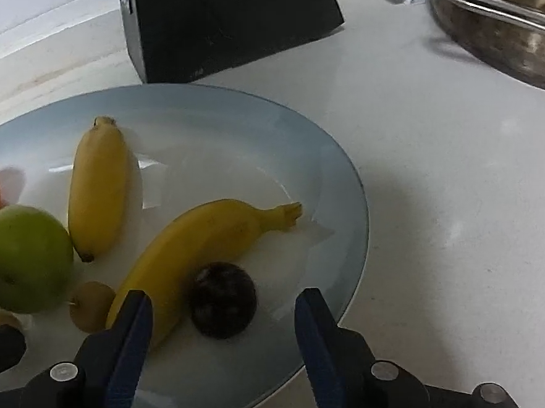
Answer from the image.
**What depth direction, closer to the camera or farther from it, takes the plate at pixel [201, 143] to the dark round fruit at pixel [222, 299]?
a. farther b. closer**
b. closer

**In this gripper camera view, is the dark round fruit at pixel [222, 299] too wide to fit between fingers that open to 4 cm?
a. Yes b. No**
b. No

**If the dark round fruit at pixel [222, 299] were slid to the plate at pixel [201, 143], which way would it move in the image, down or up?
a. up b. down**
a. up

